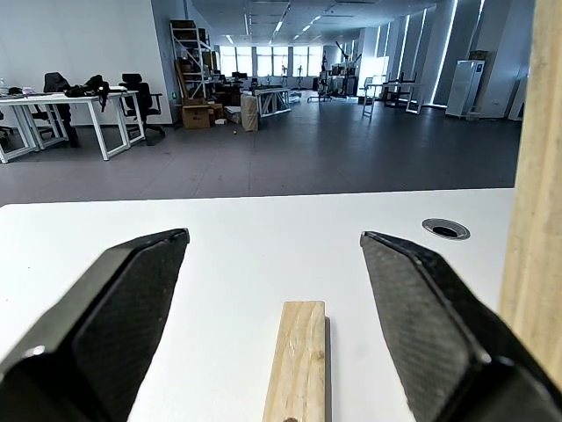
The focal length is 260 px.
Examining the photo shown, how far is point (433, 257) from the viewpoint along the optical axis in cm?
6.7

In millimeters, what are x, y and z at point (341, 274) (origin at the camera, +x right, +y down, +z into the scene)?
(65, 54, 292)

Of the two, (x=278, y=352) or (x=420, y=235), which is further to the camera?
(x=420, y=235)

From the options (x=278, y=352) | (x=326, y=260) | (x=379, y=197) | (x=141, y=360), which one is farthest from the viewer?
(x=379, y=197)

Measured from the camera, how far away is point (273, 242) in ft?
1.134

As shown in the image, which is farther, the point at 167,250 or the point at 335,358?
the point at 335,358

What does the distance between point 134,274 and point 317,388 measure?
0.150 metres

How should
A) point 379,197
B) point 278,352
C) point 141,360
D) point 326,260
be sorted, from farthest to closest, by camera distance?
point 379,197 > point 326,260 > point 278,352 > point 141,360

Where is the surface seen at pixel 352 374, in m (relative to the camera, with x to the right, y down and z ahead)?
(0.052, 0.109, 0.196)

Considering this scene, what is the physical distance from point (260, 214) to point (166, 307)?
1.098 ft

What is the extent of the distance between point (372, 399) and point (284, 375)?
0.063 metres

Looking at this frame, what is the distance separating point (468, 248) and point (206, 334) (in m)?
0.326

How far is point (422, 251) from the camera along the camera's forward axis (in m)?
0.070

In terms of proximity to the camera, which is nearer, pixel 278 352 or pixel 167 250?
pixel 167 250

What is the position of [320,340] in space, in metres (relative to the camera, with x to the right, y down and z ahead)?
(0.028, 0.086, 0.198)

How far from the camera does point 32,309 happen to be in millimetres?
247

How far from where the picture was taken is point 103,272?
62 millimetres

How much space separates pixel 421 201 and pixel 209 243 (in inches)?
14.17

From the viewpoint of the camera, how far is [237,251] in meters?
0.330

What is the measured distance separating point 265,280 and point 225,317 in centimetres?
6.0

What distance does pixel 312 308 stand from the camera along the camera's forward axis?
22.5cm

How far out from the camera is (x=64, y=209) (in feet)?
1.389

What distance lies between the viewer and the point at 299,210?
1.391 ft
